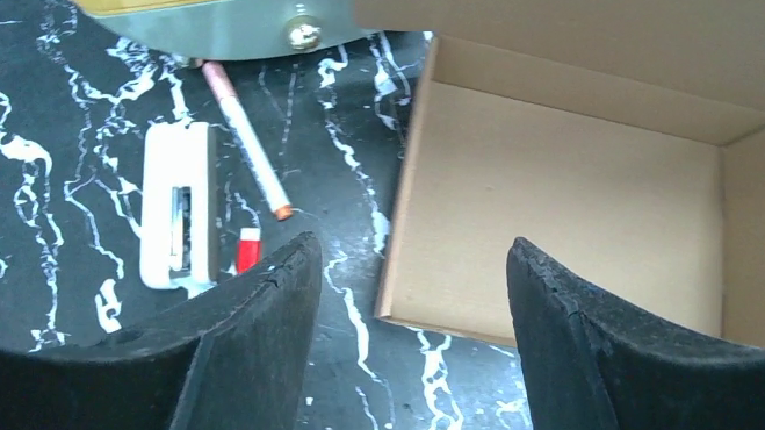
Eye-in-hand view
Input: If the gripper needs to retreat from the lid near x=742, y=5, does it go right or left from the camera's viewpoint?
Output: left
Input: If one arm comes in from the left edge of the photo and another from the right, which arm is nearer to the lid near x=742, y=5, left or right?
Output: right
